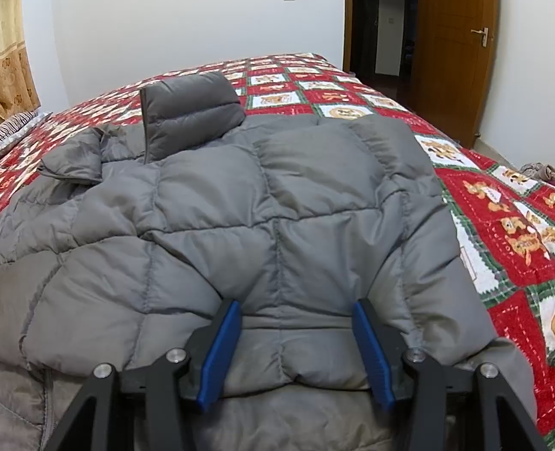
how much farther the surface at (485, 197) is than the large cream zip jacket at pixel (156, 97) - not in view
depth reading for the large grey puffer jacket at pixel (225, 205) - 12.3cm
